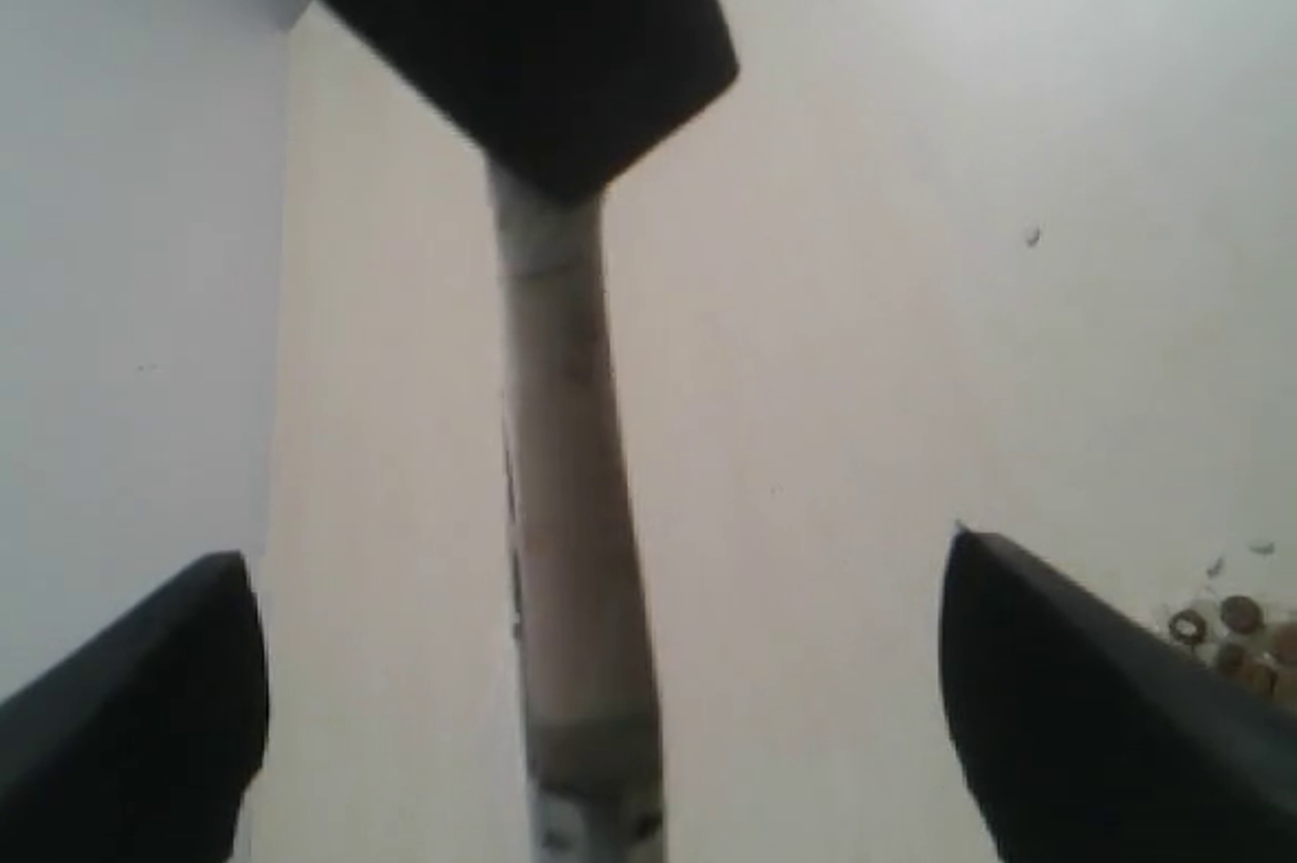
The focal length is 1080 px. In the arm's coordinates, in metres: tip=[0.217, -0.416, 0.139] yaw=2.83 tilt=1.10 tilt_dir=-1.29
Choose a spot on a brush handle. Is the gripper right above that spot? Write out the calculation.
Brush handle: pixel (564, 346)
Going straight down, the gripper lands at: (1218, 744)
Offset right in the picture ≈ 0.021 m (measured in the arm's xy plane; from this camera angle, the point appears left of the landing spot)
Offset up in the picture ≈ 0.018 m
Picture right, in the arm's axes = (cos(yaw), sin(yaw)) = (cos(2.83), sin(2.83)) = (-0.952, 0.307)
Picture up, in the arm's axes = (-sin(yaw), cos(yaw)) = (-0.307, -0.952)
Move = offset right × picture right + offset up × picture up = 0.021 × (-0.952, 0.307) + 0.018 × (-0.307, -0.952) = (-0.026, -0.011) m
New position = tip + move = (0.217, -0.416) + (-0.026, -0.011) = (0.191, -0.427) m
Length of the move = √((-0.026)² + (-0.011)²) = 0.028 m
Lined up (within 0.02 m)? 0.028 ≥ 0.02, so no
